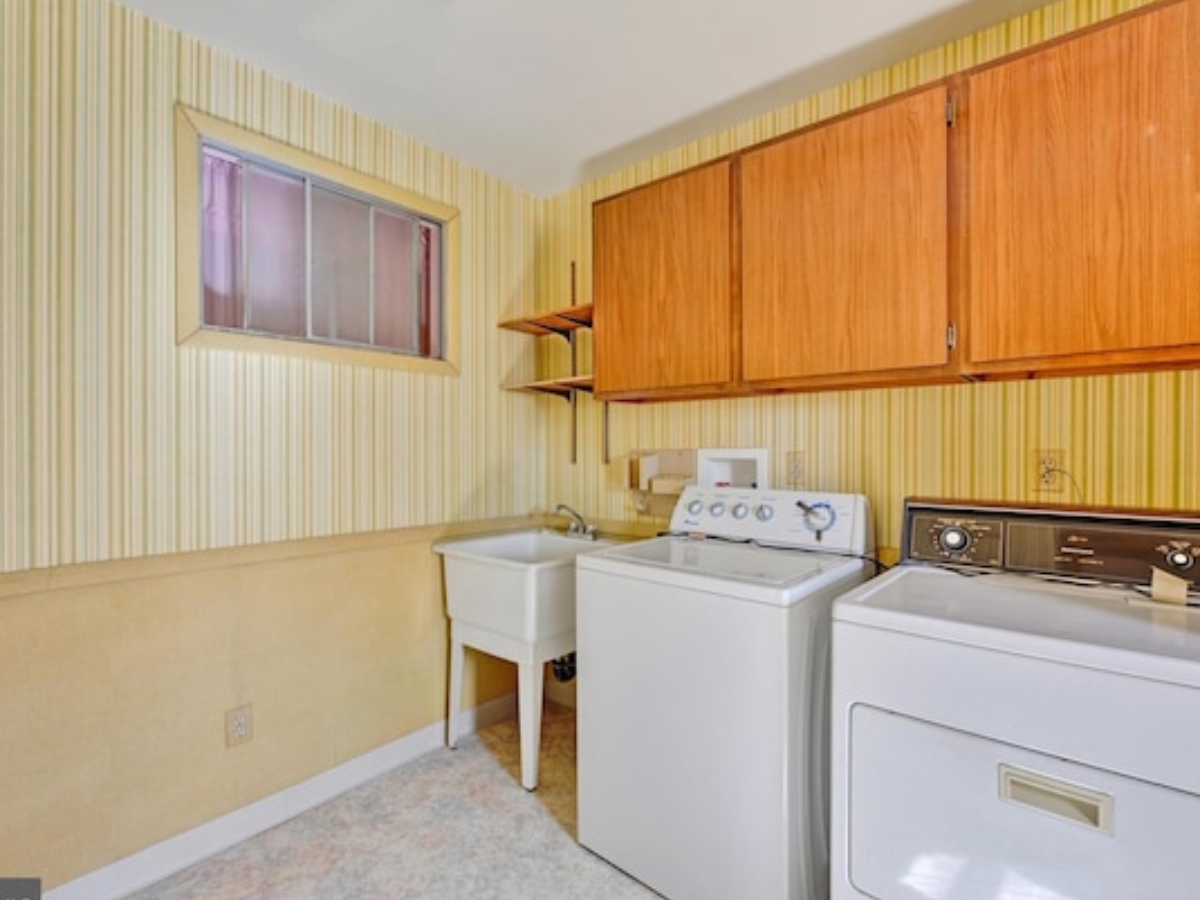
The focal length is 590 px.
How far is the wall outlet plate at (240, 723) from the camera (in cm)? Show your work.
Opposite edges: (238, 706), (239, 745)
Actual size ≈ 12.7 cm
Size in the image = √((239 - 238)² + (745 - 706)²) = 39 px
Depth = focal length × actual size / size in the image = 590 × 12.7 / 39 = 192.1 cm
